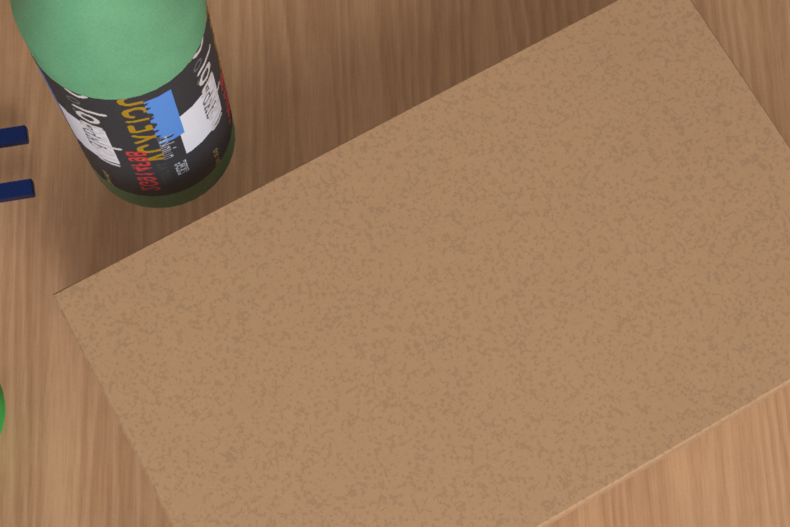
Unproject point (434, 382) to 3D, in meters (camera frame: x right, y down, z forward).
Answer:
(0.013, 0.041, 0.499)

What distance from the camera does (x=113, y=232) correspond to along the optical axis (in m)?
0.562

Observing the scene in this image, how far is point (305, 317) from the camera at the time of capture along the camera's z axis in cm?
50.4

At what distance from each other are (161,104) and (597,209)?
15.8 centimetres

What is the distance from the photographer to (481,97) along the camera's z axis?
20.75 inches

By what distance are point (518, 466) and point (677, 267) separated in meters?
0.091

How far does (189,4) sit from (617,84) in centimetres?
16.9

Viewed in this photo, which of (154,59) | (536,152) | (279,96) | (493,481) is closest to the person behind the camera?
(154,59)

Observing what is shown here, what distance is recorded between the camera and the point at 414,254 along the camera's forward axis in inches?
20.10

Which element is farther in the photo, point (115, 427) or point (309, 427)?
point (115, 427)

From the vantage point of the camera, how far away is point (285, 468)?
0.489 meters

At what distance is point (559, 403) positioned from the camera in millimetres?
498

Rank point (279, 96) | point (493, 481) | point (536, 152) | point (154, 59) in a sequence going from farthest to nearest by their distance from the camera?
1. point (279, 96)
2. point (536, 152)
3. point (493, 481)
4. point (154, 59)

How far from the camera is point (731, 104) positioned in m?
0.529

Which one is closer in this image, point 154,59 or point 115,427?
point 154,59

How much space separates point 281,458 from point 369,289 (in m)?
0.066

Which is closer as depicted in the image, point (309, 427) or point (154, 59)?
point (154, 59)

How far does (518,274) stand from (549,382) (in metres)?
0.039

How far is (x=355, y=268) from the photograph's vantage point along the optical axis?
0.509 m

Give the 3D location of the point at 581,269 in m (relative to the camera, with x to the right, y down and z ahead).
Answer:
(0.065, 0.002, 0.511)

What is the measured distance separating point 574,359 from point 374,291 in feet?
0.240

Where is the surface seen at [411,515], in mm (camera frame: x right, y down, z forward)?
(5, 84, 486)

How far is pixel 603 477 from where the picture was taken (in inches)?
19.34
